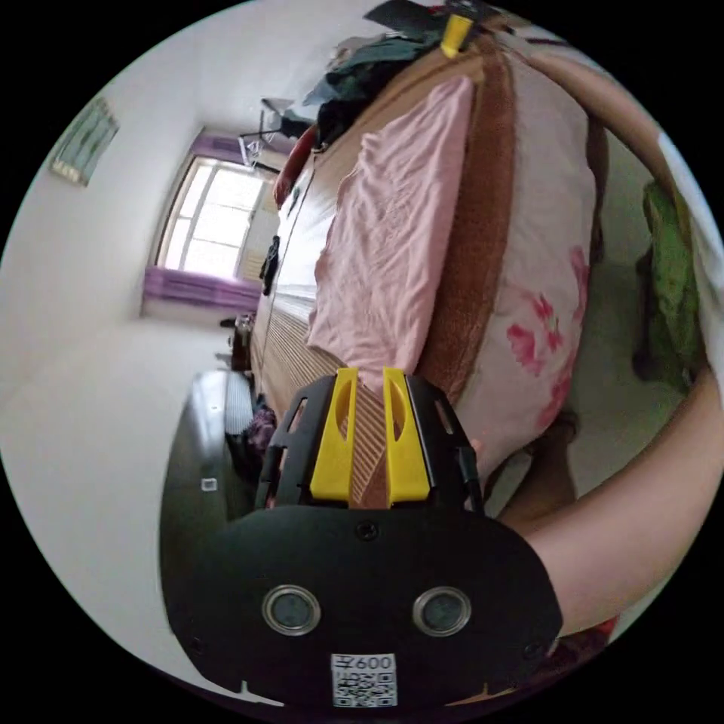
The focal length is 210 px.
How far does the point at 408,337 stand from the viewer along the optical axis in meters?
0.396
